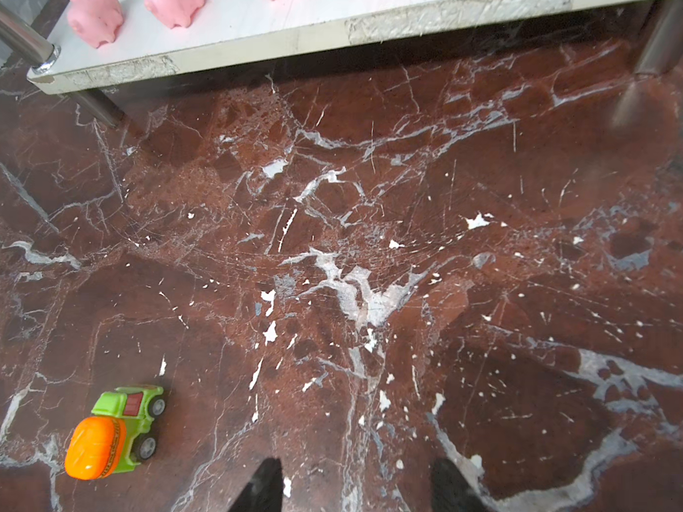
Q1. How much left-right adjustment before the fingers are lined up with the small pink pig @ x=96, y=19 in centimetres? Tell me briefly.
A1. 19.1 cm to the left or so.

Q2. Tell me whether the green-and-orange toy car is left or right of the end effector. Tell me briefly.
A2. Going by the photo, left.

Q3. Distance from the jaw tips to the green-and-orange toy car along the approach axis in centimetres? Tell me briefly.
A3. Close to 6.8 cm.

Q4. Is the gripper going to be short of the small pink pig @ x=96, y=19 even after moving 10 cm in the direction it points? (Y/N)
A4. Y

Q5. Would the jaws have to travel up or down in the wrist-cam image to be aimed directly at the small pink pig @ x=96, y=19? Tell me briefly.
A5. Go up.

